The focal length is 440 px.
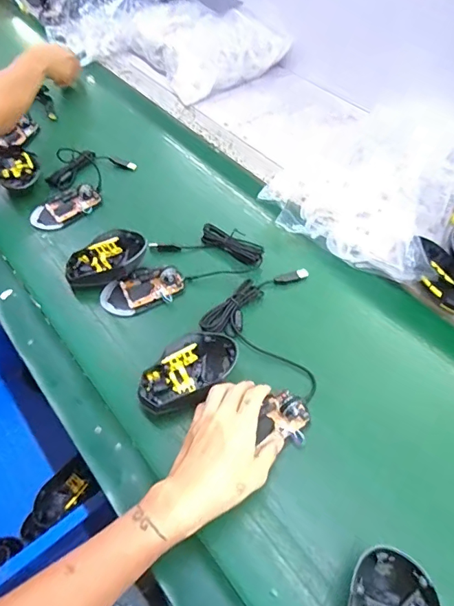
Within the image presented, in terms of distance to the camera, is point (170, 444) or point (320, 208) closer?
point (170, 444)

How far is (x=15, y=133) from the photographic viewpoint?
78.1 cm

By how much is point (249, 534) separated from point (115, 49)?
98.5cm

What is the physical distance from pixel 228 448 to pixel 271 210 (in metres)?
0.40

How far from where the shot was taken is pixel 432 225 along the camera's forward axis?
2.064ft

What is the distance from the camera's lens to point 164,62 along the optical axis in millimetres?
884

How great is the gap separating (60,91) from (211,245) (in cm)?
54.4

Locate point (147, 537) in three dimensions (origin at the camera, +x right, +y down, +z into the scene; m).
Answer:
(-0.066, 0.193, 0.371)

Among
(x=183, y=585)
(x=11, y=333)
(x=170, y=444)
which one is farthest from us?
(x=11, y=333)

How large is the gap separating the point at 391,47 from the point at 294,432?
0.73 meters

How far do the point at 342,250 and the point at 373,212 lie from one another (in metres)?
0.08

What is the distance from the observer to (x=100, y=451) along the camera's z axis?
1.578 feet

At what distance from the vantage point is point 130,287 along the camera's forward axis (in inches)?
23.40

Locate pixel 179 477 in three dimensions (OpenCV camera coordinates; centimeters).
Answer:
(-4.2, 15.6, 40.2)

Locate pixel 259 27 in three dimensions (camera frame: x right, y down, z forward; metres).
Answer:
(0.066, -0.558, 0.876)

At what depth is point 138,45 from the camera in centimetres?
89.4

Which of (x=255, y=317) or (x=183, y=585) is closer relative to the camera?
(x=183, y=585)

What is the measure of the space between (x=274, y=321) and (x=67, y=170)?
1.405ft

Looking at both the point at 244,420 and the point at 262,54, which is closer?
the point at 244,420

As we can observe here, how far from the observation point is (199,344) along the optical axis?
0.52m

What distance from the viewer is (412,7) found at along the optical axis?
77.5cm

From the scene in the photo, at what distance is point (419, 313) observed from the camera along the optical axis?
0.59 meters

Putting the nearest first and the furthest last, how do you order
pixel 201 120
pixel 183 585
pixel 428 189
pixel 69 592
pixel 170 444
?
1. pixel 69 592
2. pixel 183 585
3. pixel 170 444
4. pixel 428 189
5. pixel 201 120
